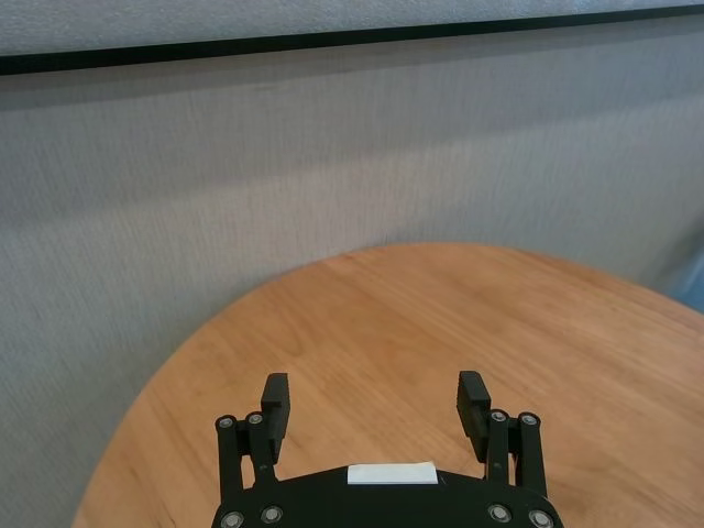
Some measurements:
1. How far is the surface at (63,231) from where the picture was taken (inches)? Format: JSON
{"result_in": 14.6}
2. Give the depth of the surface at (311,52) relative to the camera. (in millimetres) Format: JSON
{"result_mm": 390}
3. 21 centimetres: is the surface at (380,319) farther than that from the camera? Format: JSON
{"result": true}
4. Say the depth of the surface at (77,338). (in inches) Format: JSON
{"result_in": 17.0}
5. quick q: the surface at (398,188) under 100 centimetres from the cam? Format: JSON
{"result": true}
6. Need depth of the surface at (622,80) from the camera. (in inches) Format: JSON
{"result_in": 24.2}
